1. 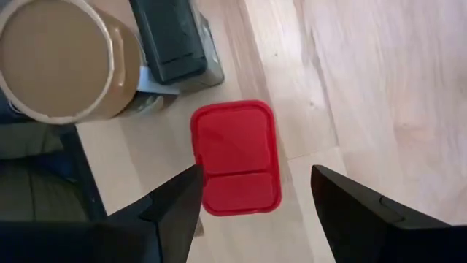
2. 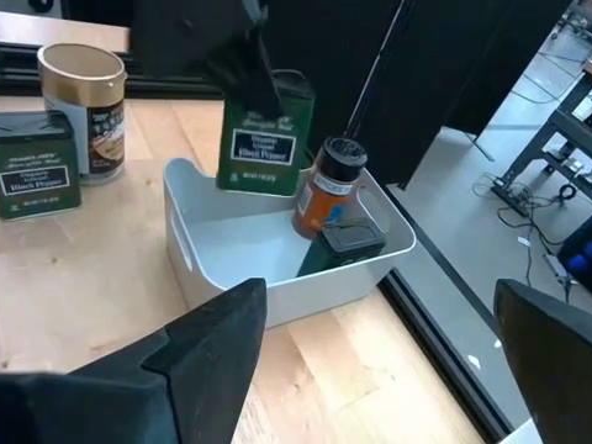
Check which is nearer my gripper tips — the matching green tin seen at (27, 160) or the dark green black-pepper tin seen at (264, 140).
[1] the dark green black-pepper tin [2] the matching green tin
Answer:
[1]
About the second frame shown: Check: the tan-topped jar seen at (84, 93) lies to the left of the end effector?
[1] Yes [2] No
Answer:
[1]
